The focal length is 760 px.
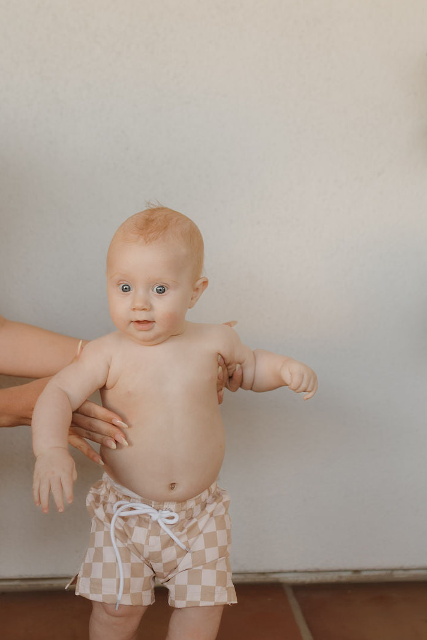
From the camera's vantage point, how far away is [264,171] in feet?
6.56

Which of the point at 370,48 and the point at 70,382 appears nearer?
the point at 70,382

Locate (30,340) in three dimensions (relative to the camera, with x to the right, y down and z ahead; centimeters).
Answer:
(-42, 5, 178)

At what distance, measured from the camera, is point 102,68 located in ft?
6.39

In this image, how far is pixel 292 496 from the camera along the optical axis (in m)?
2.10

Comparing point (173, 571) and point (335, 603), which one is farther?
point (335, 603)

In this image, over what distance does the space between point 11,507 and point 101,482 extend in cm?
61

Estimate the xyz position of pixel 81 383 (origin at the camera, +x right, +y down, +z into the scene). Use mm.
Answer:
(-244, 116, 1422)

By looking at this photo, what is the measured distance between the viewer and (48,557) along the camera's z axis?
6.84 ft

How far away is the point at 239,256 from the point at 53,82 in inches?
26.3

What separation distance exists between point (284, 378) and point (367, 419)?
71cm

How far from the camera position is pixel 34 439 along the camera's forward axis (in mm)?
1325

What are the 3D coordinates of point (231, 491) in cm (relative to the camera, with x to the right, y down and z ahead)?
(5, 46, 209)

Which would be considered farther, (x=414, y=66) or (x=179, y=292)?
(x=414, y=66)

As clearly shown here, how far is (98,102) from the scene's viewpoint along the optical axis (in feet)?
6.43

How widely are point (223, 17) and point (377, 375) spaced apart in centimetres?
105

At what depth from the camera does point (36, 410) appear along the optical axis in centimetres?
136

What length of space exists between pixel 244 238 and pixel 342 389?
493mm

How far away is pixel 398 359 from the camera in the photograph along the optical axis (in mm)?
2075

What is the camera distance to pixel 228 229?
6.60 ft

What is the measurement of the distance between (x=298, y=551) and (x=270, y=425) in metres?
0.35
